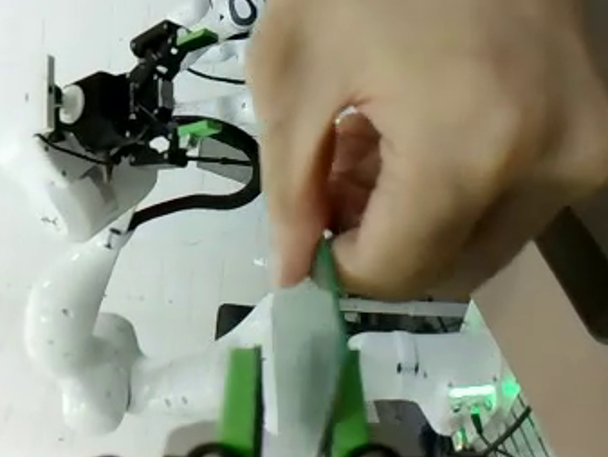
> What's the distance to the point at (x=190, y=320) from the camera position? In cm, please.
Looks like 382.4 cm.
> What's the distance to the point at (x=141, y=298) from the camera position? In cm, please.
Looks like 373.6 cm.
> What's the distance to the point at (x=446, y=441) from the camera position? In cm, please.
Looks like 111.7 cm.
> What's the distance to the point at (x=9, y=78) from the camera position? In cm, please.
Looks like 287.0 cm.
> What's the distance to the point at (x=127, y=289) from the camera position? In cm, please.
Looks like 371.2 cm.
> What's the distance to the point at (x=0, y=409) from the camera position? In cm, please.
Looks like 292.7 cm.
